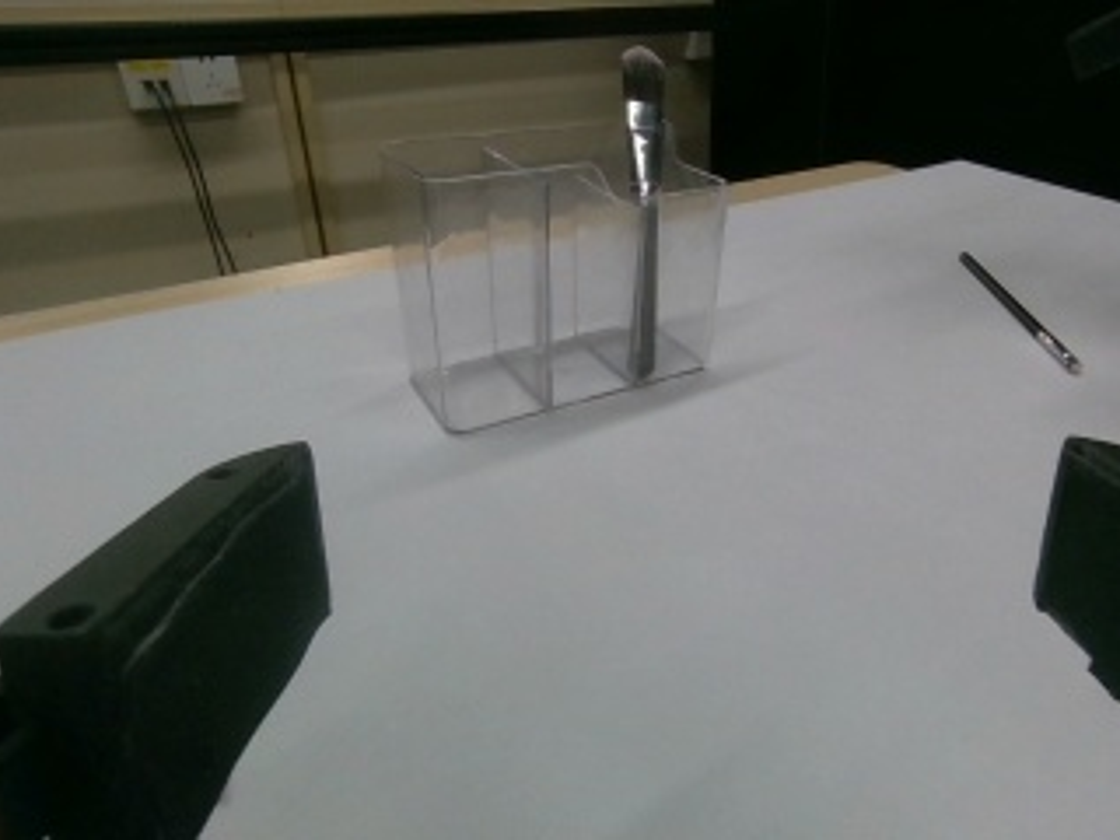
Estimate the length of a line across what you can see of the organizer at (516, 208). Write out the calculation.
Physical span ≈ 12.9 cm
Edge pixels: (401, 289), (718, 253)
Apparent span = √((718 − 401)² + (289 − 253)²) = 319 px
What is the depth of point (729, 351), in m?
0.367
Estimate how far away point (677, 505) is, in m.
0.267
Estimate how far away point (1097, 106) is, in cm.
106.8
